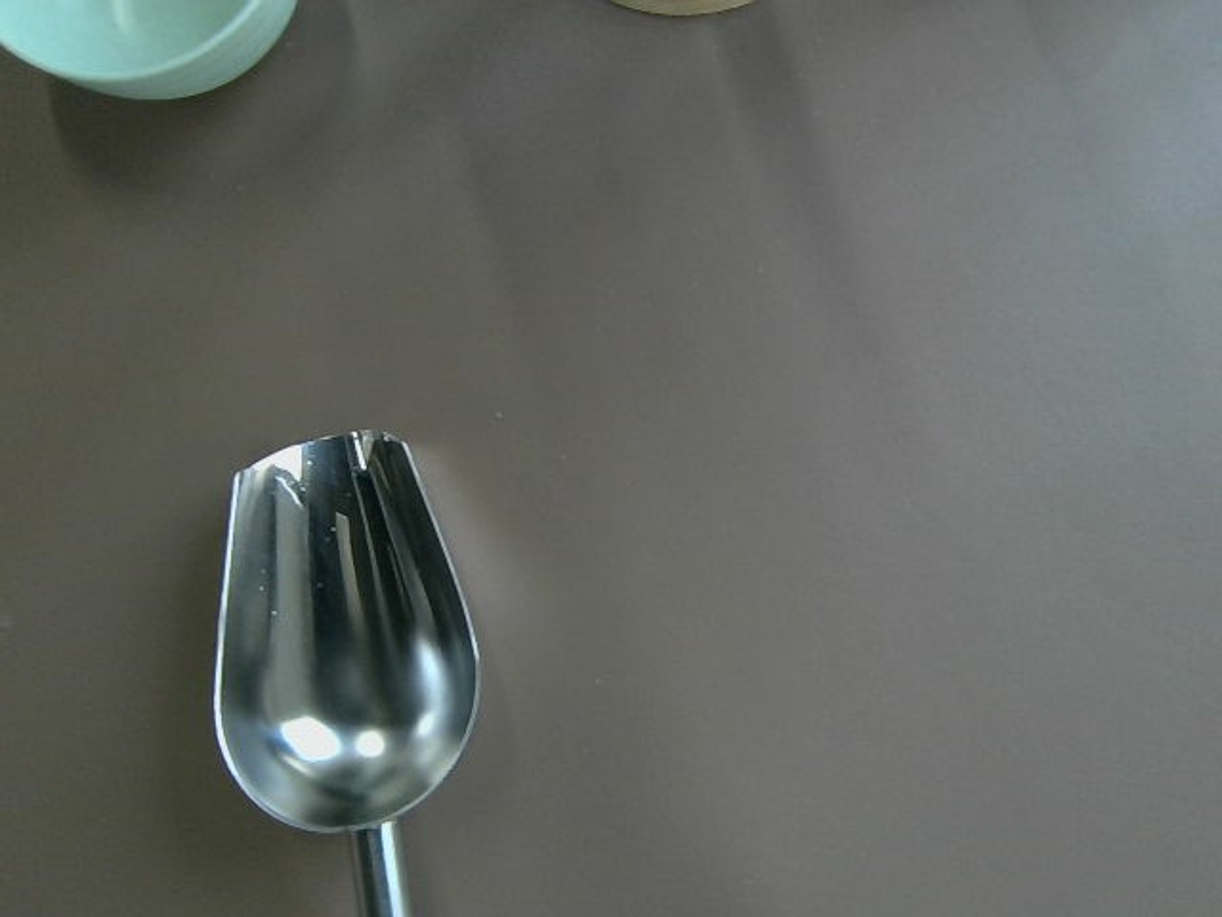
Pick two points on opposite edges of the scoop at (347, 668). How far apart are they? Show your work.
Actual size ~ 14.9 cm
Edge pixels: (335, 829), (366, 433)
Size in pixels = sqrt((366 - 335)**2 + (829 - 433)**2) = 397 px
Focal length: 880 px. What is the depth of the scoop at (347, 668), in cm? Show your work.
Depth = focal length * actual size / size in pixels = 880 * 14.9 / 397 = 33.0 cm
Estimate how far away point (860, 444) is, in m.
0.352
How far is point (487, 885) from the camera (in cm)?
34.9
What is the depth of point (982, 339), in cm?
35.2
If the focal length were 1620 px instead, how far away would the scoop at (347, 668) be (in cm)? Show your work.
Depth = focal length * actual size / size in pixels = 1620 * 14.9 / 397 = 60.8 cm
